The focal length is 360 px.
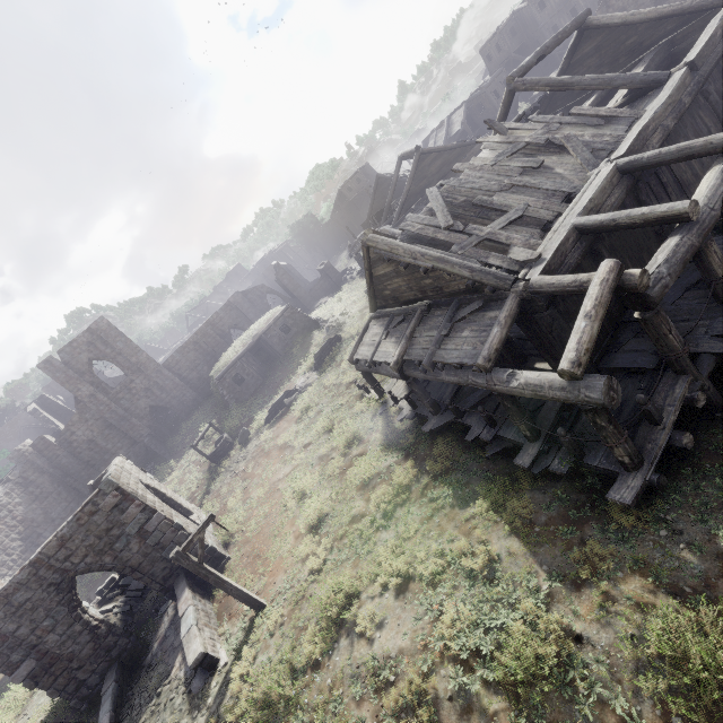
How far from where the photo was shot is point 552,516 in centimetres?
798

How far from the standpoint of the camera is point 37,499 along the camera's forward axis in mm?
26031

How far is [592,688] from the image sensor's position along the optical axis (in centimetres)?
553

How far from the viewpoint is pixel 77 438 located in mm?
29141

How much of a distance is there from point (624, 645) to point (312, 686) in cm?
630

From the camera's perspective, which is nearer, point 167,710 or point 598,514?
point 598,514

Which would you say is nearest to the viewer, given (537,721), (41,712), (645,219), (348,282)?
(537,721)

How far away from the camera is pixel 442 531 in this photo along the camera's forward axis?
962cm

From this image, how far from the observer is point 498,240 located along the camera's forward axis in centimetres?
1038

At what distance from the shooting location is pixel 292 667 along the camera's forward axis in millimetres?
8586

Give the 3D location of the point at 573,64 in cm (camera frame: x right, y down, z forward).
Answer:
(970, -1359, 1656)

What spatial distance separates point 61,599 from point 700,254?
20928 millimetres

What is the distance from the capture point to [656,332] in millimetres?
7367

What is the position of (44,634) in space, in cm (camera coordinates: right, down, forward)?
(-1054, 907, 1202)

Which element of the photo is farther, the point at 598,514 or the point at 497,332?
the point at 497,332

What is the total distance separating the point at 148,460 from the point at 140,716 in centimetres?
2208

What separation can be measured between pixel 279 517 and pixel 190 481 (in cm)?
1189

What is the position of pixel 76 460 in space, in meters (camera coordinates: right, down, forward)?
(-22.76, 7.89, 28.84)

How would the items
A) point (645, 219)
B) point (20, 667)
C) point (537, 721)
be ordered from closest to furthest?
point (537, 721)
point (645, 219)
point (20, 667)

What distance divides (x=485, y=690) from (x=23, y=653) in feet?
48.3

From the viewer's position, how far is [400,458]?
13.4m

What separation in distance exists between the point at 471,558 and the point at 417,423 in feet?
21.4
